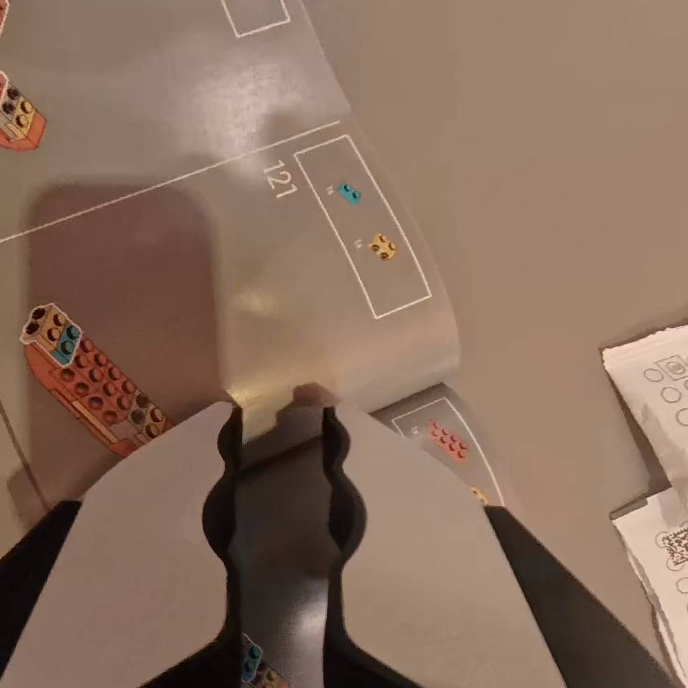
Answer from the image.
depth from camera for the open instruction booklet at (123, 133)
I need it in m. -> 0.17 m.
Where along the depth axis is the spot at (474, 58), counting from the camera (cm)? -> Somewhere near 21 cm.
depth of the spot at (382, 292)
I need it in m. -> Approximately 0.18 m.
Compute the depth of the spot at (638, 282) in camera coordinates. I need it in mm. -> The depth is 213 mm.
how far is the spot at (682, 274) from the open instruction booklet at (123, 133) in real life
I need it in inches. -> Just about 8 in.
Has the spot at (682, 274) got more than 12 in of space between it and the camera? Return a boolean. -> False
